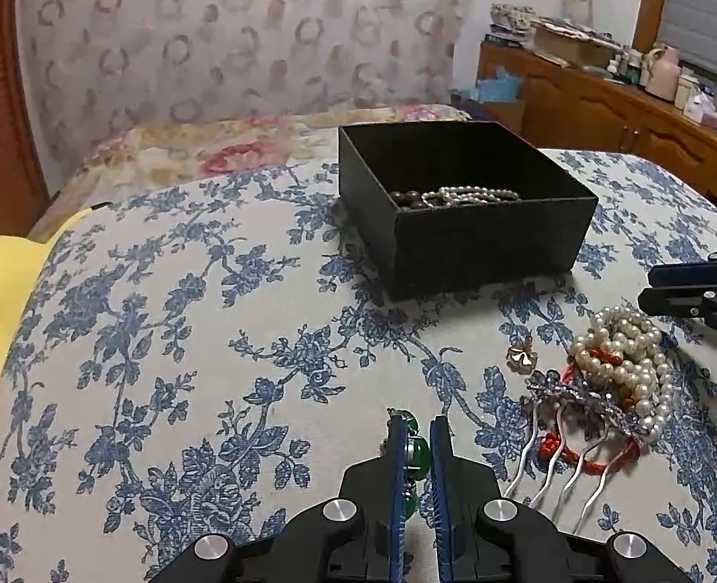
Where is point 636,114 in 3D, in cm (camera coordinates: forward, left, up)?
(121.9, -101.8, 70.6)

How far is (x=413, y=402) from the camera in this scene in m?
0.177

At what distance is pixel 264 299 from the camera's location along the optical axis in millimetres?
229

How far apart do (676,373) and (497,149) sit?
21.4cm

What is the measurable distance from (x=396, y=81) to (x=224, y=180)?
201.1cm

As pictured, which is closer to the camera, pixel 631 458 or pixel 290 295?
pixel 631 458

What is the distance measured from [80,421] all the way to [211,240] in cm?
15.1

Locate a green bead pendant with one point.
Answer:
(417, 450)

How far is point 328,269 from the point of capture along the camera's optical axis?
0.248 meters

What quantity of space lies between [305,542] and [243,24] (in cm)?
214.0

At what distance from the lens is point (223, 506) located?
0.461ft

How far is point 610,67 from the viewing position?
4.760ft

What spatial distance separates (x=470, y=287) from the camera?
0.766 ft

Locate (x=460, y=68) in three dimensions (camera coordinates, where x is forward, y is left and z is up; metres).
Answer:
(2.095, -0.536, 1.289)

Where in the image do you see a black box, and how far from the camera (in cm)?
(467,251), 21.3 cm

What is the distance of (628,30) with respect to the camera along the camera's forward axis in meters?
1.459

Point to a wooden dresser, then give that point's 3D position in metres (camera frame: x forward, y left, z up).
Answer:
[623,109], at (1.270, -0.992, 0.742)

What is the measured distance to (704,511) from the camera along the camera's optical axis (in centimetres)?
11.9

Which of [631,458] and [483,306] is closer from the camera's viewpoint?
[631,458]

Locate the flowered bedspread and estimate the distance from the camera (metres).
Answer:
(182, 379), 0.188 metres
